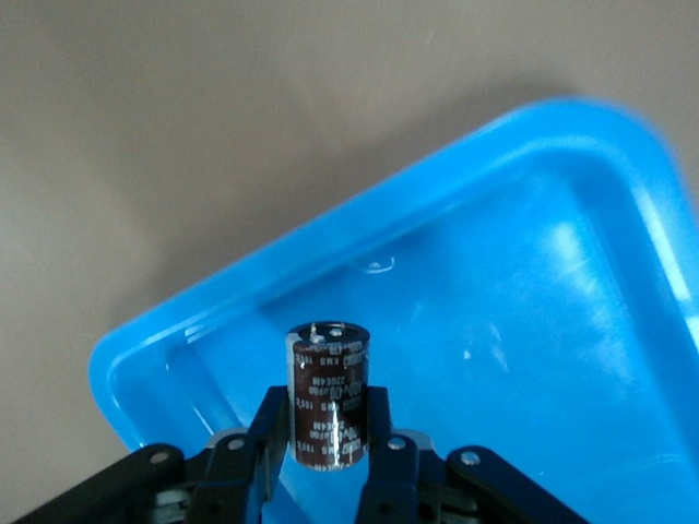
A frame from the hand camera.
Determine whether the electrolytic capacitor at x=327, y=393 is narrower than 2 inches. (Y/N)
Y
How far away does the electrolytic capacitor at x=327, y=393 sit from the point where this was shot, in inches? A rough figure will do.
Somewhere near 6 inches.
